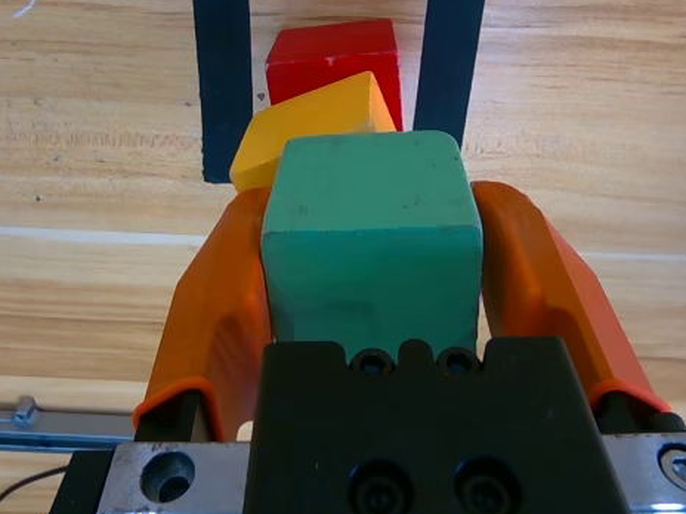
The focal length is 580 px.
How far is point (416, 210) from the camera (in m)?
0.111
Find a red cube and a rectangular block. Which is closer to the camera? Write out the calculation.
Red cube: pixel (309, 58), depth ≈ 17.2 cm
Rectangular block: pixel (373, 232), depth ≈ 10.9 cm
Depths: 10.9 < 17.2
Answer: rectangular block
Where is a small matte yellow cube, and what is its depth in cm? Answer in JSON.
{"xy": [349, 104], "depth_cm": 14.3}
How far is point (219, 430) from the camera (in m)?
0.091
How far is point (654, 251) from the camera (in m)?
0.252
